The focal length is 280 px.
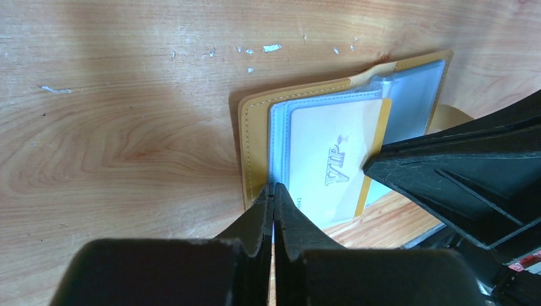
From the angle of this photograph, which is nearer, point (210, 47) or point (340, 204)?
point (210, 47)

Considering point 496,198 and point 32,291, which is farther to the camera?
point 496,198

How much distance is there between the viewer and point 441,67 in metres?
0.183

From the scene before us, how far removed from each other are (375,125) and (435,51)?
0.277 feet

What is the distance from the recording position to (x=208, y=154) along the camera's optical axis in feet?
0.411

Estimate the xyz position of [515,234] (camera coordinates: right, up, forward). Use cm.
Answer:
(12.5, -4.1, 14.2)

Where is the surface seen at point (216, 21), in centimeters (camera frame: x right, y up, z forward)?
(-2.2, 5.0, 10.2)

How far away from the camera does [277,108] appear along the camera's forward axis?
127 millimetres

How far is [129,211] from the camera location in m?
0.116

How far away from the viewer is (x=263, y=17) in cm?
11.1

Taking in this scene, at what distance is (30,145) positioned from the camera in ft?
0.288

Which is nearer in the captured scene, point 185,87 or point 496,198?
point 185,87

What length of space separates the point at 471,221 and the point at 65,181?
0.199m

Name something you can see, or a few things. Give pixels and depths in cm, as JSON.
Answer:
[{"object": "pale credit card", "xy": [325, 146], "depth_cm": 14.6}, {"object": "card holder", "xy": [252, 146], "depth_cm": 13.3}]

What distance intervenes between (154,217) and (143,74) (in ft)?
0.209

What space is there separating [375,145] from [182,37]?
11.2cm

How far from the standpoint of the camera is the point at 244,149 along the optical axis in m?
0.131

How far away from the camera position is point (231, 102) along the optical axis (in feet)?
0.393
